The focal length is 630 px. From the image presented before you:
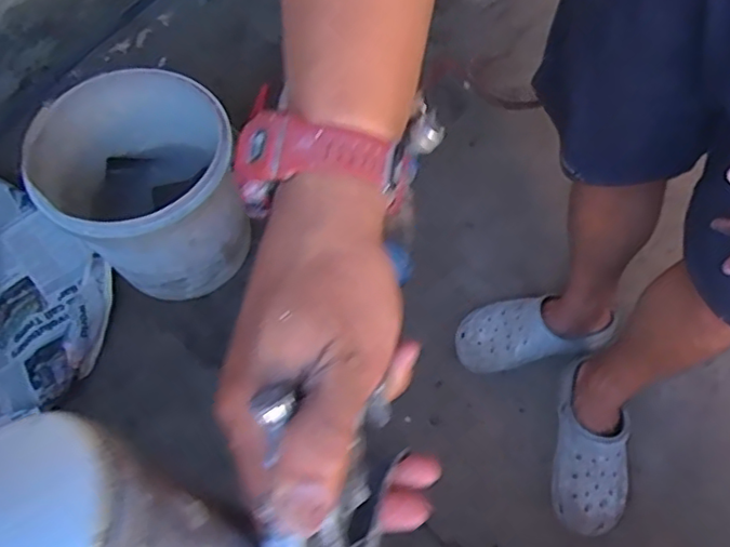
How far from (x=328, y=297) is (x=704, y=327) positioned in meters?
0.634

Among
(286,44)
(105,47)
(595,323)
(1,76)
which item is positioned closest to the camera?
(286,44)

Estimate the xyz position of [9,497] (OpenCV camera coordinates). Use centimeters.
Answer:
(-53.1, 33.6, 98.0)

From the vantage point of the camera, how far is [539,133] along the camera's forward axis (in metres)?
1.347

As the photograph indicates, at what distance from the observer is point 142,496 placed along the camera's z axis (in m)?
0.193

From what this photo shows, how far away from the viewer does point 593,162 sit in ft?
2.259

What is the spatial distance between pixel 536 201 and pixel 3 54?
1.047m

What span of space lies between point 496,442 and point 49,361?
0.760 m

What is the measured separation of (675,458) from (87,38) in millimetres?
1355

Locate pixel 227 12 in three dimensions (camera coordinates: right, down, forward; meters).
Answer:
(-0.297, -0.568, 1.397)

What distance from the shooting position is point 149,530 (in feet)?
0.630

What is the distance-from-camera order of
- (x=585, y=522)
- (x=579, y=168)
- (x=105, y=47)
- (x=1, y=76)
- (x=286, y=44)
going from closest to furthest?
1. (x=286, y=44)
2. (x=579, y=168)
3. (x=585, y=522)
4. (x=1, y=76)
5. (x=105, y=47)

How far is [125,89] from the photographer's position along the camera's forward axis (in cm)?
101.2

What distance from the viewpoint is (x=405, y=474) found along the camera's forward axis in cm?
29.6

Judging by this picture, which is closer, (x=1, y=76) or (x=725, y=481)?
(x=725, y=481)

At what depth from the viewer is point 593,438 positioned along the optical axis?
0.964 meters

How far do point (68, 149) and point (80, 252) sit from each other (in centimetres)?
19.3

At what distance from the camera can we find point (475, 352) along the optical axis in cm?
105.2

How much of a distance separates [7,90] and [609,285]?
3.756ft

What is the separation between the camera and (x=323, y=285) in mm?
243

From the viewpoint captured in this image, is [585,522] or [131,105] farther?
[131,105]

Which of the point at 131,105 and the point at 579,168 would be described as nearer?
the point at 579,168

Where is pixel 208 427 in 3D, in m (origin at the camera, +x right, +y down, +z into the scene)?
(-0.283, 0.279, 1.166)
